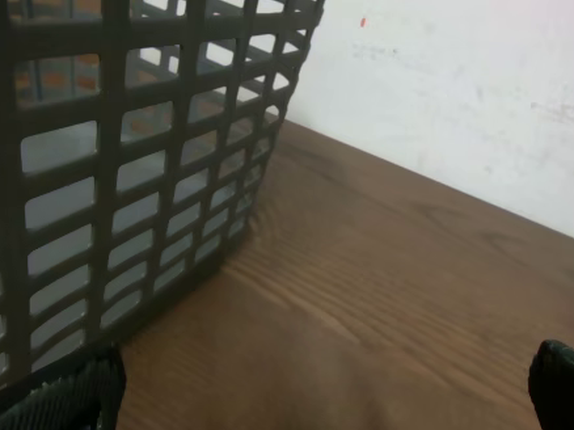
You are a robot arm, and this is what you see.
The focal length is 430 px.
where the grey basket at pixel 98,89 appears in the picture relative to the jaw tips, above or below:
Above.
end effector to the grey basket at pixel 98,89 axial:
71 millimetres.
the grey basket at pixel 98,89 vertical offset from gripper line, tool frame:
Up 47 millimetres.
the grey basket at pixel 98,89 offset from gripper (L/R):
Left 73 millimetres.
